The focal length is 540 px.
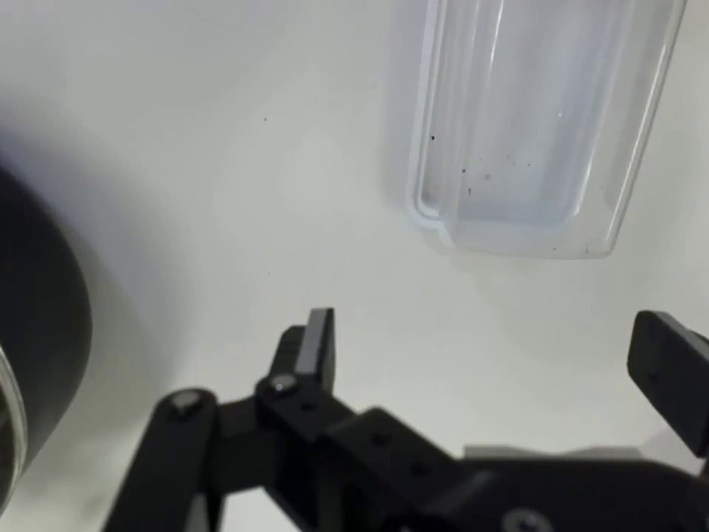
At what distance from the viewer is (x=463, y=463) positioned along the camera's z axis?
8.7 cm

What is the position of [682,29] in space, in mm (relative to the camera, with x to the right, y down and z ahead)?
(173, -125, 279)

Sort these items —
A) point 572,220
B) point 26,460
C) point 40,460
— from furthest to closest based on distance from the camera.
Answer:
point 40,460
point 572,220
point 26,460

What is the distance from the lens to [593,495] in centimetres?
8.6

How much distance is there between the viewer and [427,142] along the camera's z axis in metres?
0.31

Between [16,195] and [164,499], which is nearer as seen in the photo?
[164,499]

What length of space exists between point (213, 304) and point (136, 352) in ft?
0.22

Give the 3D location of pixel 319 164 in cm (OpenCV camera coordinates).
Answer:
(-2.0, -5.9, 31.6)

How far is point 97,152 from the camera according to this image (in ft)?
1.04

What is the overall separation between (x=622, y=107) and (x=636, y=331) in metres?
0.19

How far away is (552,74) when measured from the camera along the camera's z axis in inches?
11.39

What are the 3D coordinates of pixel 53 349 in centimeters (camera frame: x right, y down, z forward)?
(-16.0, 4.5, 29.7)

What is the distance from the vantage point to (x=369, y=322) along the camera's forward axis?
36.2 cm

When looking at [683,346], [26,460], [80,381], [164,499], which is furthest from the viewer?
[80,381]

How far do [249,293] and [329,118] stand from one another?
0.12 meters

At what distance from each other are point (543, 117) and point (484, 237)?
77 mm

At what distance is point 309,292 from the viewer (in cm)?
35.3

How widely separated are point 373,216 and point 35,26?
203 mm

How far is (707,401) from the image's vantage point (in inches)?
4.85

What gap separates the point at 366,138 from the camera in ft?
1.01

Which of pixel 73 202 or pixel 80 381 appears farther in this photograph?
pixel 80 381

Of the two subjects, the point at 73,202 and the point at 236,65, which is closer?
the point at 236,65

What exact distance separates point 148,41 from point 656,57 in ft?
0.89
